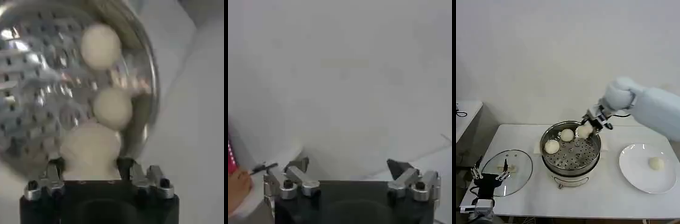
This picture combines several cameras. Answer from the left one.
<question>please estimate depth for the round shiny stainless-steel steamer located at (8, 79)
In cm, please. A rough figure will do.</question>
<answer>28 centimeters</answer>
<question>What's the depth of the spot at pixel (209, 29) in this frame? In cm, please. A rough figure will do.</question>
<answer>73 centimeters</answer>
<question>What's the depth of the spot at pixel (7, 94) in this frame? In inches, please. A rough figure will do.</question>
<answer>11 inches</answer>
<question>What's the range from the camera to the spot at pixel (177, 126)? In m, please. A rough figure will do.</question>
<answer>0.57 meters</answer>
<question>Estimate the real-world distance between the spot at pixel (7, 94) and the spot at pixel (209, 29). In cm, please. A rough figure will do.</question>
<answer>71 centimeters</answer>
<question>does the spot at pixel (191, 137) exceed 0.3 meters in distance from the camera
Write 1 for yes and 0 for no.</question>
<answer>1</answer>
